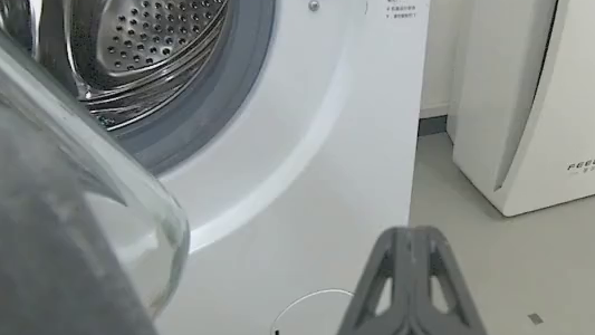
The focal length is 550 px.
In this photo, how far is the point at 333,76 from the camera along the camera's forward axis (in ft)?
1.663

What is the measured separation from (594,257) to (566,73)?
325 millimetres

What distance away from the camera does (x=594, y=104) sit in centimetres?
81.2

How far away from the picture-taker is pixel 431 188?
1.035 meters

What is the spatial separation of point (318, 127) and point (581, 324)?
515 mm

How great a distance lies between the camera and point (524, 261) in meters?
0.845

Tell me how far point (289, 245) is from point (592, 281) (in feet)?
1.750

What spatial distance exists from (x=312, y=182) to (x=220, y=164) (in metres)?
0.085

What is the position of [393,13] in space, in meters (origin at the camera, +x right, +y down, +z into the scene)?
(0.081, -0.132, 0.470)

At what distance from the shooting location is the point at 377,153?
1.787ft

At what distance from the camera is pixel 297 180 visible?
53.4cm

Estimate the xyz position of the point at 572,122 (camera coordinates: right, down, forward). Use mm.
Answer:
(441, -78, 824)

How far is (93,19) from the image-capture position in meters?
0.804

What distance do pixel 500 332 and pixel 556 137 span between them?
33.8cm

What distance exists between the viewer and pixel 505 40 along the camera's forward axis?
82.3 centimetres

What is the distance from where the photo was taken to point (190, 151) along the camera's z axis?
0.511 m

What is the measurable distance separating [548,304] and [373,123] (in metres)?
0.461

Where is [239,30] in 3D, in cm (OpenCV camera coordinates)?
(-4.5, -10.9, 46.6)
